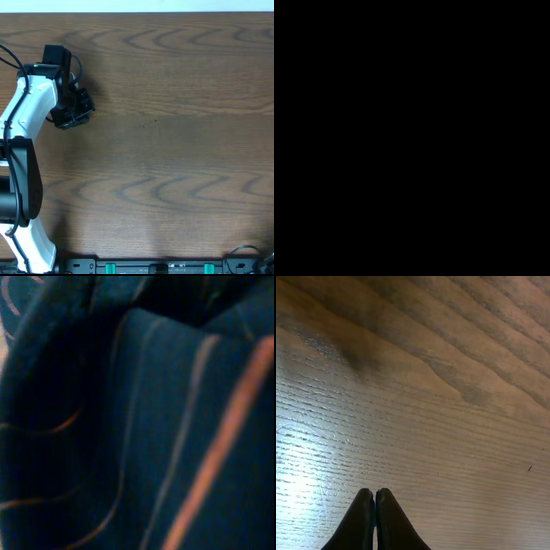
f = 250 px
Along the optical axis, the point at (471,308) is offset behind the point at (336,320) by 23 mm.
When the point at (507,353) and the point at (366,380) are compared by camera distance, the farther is the point at (507,353).
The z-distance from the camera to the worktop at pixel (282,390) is 112 mm.
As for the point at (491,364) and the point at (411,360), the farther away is the point at (491,364).
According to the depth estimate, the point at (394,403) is 139 mm from the camera.
